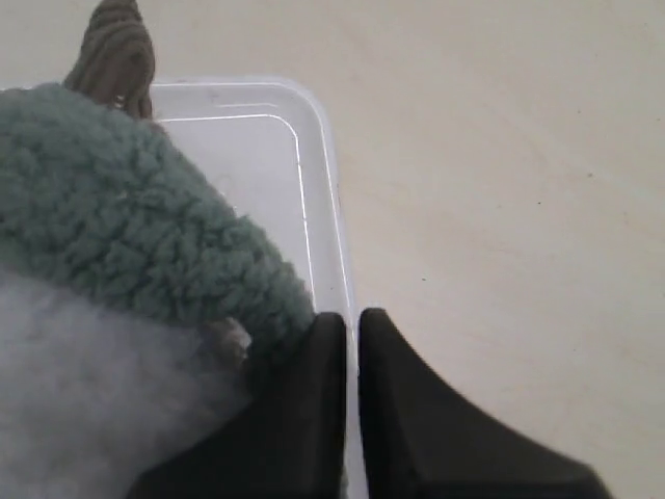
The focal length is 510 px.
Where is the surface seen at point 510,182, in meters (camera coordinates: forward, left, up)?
(0.319, -0.111, 0.029)

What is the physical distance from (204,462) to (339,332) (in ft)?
0.16

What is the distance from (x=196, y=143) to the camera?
265 millimetres

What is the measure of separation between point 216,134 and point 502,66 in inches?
7.27

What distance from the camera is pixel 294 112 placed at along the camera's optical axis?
28.1 centimetres

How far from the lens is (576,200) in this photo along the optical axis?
0.33m

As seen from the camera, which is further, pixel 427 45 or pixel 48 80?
pixel 427 45

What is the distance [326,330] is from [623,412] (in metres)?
0.31

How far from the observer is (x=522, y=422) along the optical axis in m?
0.31

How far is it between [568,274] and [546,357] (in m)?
0.05

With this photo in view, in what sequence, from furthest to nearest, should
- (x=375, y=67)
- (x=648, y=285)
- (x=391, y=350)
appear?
(x=648, y=285) > (x=375, y=67) > (x=391, y=350)

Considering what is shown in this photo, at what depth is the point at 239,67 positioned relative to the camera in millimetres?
276

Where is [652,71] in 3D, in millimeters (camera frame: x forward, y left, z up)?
(361, -224, 111)

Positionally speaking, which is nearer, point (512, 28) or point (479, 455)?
point (479, 455)

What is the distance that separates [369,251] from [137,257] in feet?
0.66

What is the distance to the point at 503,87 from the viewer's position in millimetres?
324

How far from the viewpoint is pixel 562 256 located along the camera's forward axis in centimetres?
32.6

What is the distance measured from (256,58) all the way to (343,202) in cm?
9.1

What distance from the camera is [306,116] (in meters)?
0.28

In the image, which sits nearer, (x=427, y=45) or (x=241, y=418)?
(x=241, y=418)

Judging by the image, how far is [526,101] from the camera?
328 millimetres

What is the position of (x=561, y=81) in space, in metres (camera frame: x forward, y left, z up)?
(0.337, -0.150, 0.096)

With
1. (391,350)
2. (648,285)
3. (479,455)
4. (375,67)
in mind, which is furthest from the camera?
(648,285)
